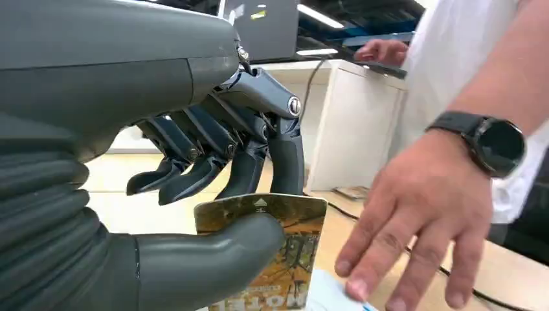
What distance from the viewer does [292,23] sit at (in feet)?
1.985

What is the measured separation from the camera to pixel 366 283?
19.2cm

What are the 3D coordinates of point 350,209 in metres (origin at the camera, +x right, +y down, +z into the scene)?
(0.111, 0.082, 0.432)

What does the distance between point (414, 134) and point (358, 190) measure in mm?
188

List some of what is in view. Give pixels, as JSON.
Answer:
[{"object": "brown printed card", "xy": [293, 243]}]

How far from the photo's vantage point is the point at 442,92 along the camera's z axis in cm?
54.4

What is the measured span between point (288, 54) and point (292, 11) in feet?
0.299

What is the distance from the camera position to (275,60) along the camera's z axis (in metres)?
0.654

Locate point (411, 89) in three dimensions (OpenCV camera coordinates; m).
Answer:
(0.280, -0.144, 0.586)

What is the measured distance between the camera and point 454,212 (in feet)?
0.682

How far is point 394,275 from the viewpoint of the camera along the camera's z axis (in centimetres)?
27.5

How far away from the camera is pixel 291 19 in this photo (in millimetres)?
607

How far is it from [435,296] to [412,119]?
0.426m

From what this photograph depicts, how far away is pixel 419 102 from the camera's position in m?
0.578
